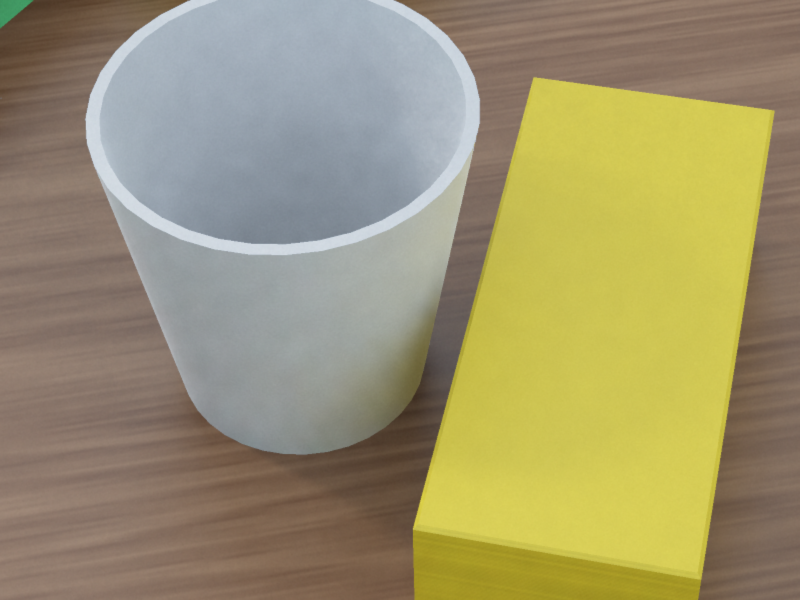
The camera is separated from the block near (597, 354) by 474 mm.
Along the camera's viewing axis, the cup near (289, 169) is 530 mm out.
From where the picture was taken, pixel (198, 340) is about 482 mm away.
In camera coordinates, pixel (485, 502) has a depth of 448 mm.
Seen from the camera, pixel (466, 300) lies further off than pixel (508, 421) by about 84 mm.
A straight line from the cup near (289, 169) to the block near (597, 354) would be 101 mm long.
Pixel (633, 295) is at a depth of 486 mm.
The depth at pixel (230, 489) is 508 mm.
